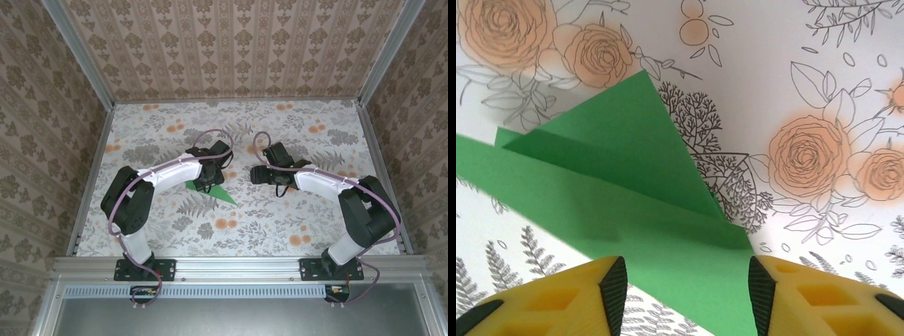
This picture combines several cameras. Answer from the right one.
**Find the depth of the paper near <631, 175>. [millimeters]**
127 mm

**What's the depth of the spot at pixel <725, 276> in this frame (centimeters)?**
13.7 cm

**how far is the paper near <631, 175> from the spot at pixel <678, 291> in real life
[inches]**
2.5 in

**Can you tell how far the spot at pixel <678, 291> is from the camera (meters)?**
0.138 m

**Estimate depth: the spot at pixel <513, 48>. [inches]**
4.6 in

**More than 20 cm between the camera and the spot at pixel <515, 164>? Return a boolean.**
false

